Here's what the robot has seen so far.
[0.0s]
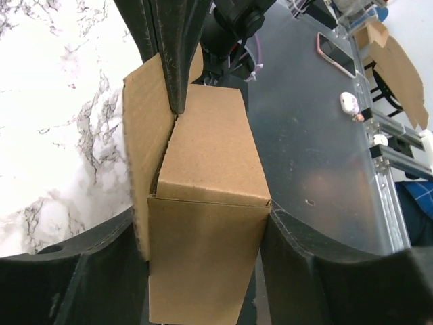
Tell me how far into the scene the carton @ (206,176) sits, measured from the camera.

4.4 in.

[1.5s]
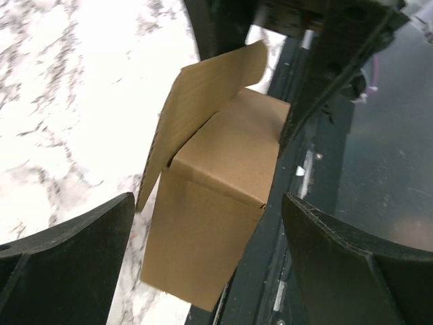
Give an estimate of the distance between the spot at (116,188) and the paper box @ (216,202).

I'd say 8.2 in.

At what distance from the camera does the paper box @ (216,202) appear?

It's roughly 5.0 in from the lens.

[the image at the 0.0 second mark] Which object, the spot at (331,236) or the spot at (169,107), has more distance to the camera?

The spot at (331,236).

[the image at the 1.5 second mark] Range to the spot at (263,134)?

Maybe 6.9 in.

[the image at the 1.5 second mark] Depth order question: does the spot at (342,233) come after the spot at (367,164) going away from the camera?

nope

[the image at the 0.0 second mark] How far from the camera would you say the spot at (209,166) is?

4.7 in or so.

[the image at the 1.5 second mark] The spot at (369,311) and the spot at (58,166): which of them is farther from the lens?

That's the spot at (58,166).

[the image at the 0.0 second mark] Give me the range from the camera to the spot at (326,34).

Estimated at 29.9 in.

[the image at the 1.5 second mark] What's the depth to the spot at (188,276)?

That's 6.3 in.

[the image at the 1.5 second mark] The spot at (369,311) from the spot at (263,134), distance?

Approximately 4.8 in.

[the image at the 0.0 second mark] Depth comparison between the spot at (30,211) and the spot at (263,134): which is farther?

My answer is the spot at (263,134).

